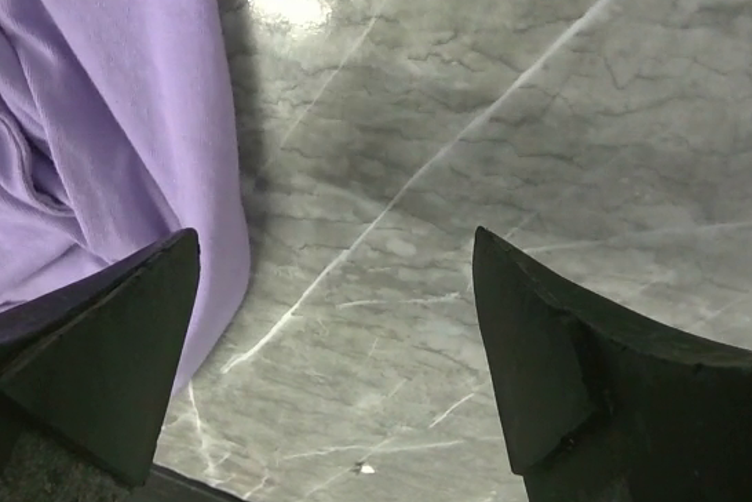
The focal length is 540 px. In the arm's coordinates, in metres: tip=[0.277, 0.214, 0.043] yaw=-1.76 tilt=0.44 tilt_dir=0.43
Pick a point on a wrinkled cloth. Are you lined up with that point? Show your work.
Wrinkled cloth: at (68, 109)
Spot straight below the gripper: (361, 188)
Error right in the picture ≈ -0.092 m
Error up in the picture ≈ 0.024 m
Picture right, in the arm's axes = (cos(yaw), sin(yaw)) = (cos(-1.76), sin(-1.76)) = (-0.188, -0.982)
Picture up, in the arm's axes = (-sin(yaw), cos(yaw)) = (0.982, -0.188)
Move = error right × picture right + error up × picture up = -0.092 × (-0.188, -0.982) + 0.024 × (0.982, -0.188) = (0.041, 0.086) m
Target = tip + move = (0.277, 0.214) + (0.041, 0.086) = (0.318, 0.300) m
Length of the move = √(0.041² + 0.086²) = 0.095 m
Lined up (within 0.02 m)? 0.095 ≥ 0.02, so no
